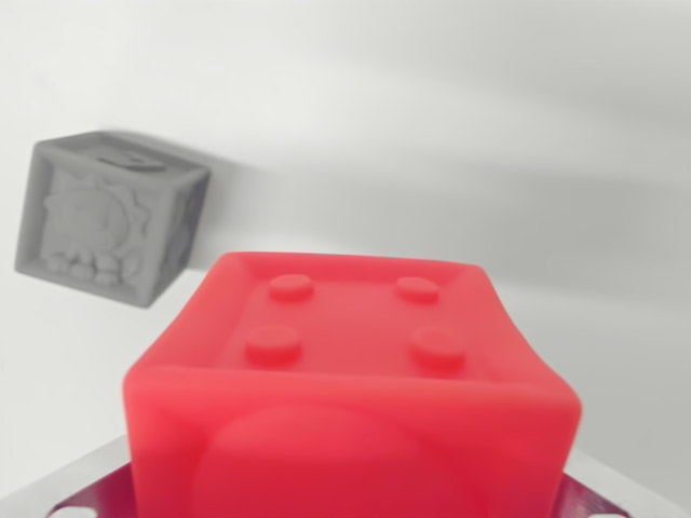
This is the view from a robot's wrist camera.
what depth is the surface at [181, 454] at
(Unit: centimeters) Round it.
7 centimeters.
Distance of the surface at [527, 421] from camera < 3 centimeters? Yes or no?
No.
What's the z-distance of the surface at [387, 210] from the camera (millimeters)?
267 millimeters.
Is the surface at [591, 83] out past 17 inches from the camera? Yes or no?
No.
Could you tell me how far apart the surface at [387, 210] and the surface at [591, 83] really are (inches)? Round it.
4 inches.
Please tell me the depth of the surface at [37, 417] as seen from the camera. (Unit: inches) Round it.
12 inches.
